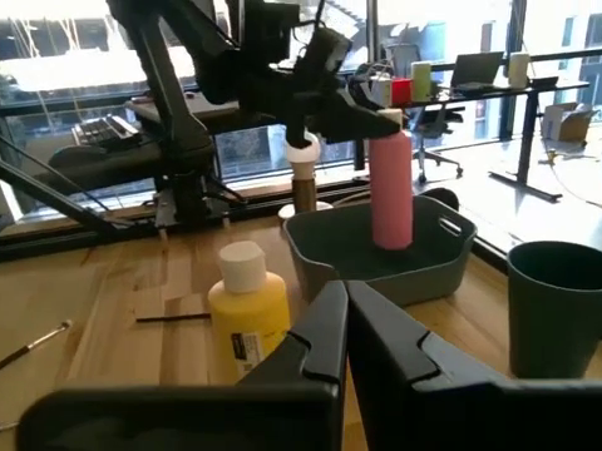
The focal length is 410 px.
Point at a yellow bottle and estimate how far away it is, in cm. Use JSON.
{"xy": [247, 298], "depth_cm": 24.2}
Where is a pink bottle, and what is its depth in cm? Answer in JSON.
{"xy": [389, 149], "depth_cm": 44.8}
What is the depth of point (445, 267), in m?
0.436
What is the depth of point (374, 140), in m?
0.455
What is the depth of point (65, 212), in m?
0.639
